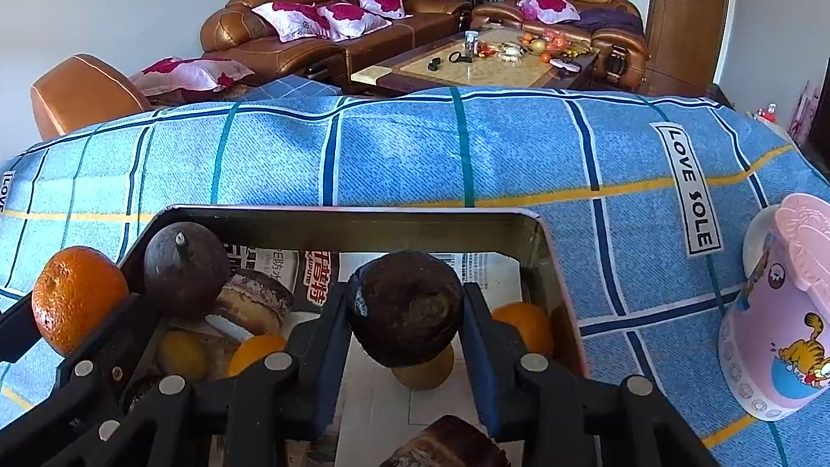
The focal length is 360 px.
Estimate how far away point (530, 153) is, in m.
0.203
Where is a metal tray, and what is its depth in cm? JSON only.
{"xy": [539, 247], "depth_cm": 15.6}
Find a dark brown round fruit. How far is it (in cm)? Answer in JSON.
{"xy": [407, 315], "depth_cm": 10.3}
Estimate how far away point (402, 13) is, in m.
2.694
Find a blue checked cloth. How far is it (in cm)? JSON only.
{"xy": [457, 153], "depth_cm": 20.8}
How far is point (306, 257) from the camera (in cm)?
18.8
